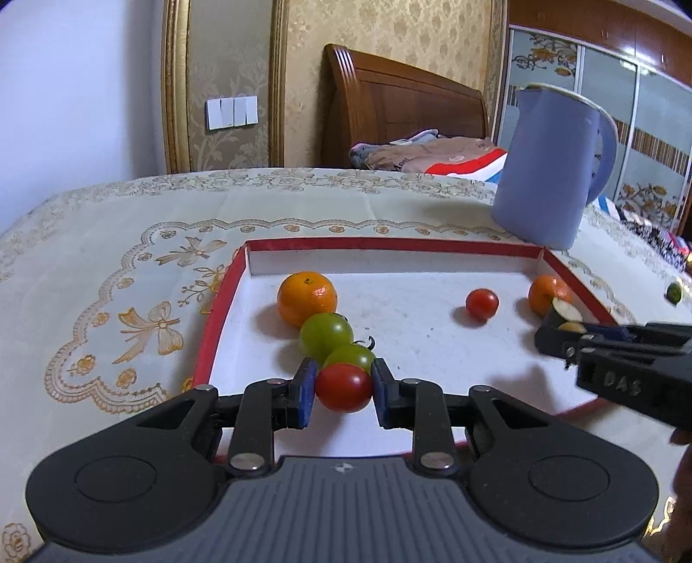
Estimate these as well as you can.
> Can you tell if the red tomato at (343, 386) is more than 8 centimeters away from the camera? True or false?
true
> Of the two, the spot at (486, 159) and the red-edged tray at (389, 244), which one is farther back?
The spot at (486, 159) sits farther back.
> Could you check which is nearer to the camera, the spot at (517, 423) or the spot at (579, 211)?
It's the spot at (517, 423).
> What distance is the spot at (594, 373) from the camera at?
11.5 centimeters from the camera.
